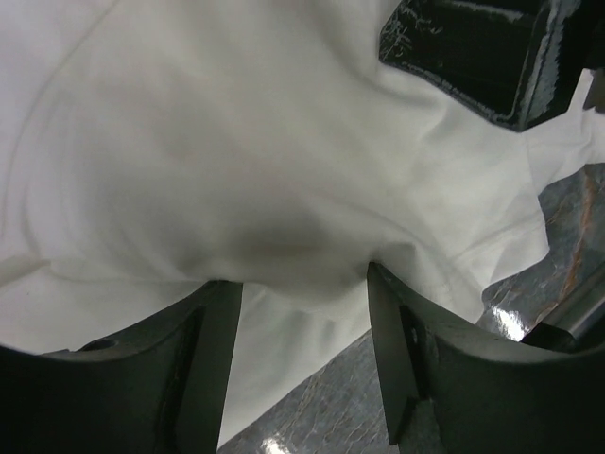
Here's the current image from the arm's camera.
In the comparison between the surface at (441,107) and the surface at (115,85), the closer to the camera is the surface at (115,85).
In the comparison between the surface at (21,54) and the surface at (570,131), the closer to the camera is the surface at (21,54).
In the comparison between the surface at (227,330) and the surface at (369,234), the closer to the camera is the surface at (227,330).
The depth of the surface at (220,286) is 11.6cm.
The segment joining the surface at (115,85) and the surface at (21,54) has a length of 2.5cm.
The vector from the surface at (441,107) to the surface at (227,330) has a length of 12.4cm.
